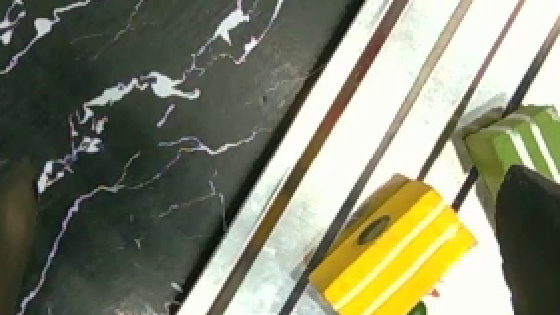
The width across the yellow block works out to 0.041 m.
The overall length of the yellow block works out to 0.063 m.
